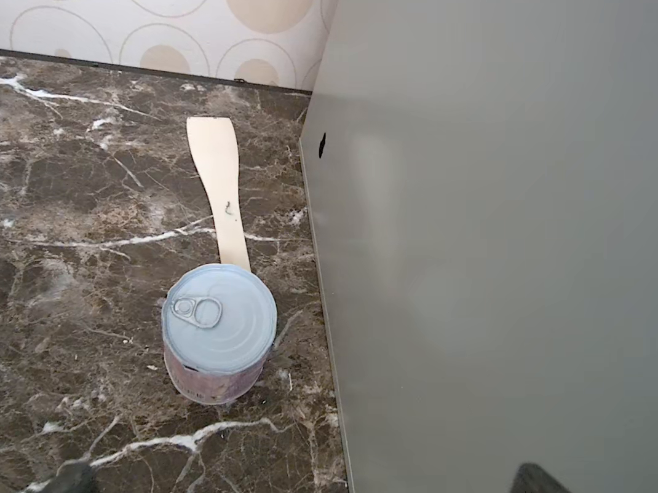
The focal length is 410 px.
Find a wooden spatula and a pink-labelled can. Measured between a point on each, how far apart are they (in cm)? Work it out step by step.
Wooden spatula: pixel (208, 132), depth ~ 43.7 cm
Pink-labelled can: pixel (220, 306), depth ~ 27.5 cm
Difference in the image plane ~ 15.9 cm
Depth difference = 43.7 - 27.5 = 16.2 cm
Straight-line distance = sqrt(difference in the image plane**2 + depth difference**2) = sqrt(15.9**2 + 16.2**2) = 22.7 cm
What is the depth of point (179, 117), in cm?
44.2
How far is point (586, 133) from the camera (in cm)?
12.4
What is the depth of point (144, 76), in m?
0.46
